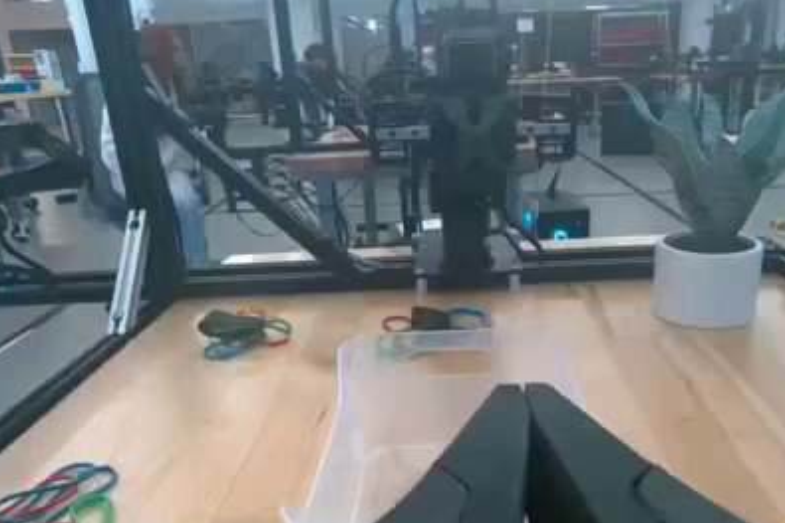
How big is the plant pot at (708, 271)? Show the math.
True size: about 9.5 cm
Edge pixels: (654, 276), (757, 284)
Size in pixels = sqrt((757 - 654)^2 + (284 - 276)^2) = 103 px
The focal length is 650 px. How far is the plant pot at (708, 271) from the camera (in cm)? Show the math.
Depth = focal length * true size / size in pixels = 650 * 9.5 / 103 = 60.0 cm
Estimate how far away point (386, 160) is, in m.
0.59
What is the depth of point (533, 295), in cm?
73.7
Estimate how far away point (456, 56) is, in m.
0.57
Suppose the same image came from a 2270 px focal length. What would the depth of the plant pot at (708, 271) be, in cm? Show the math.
Depth = focal length * true size / size in pixels = 2270 * 9.5 / 103 = 209.4 cm
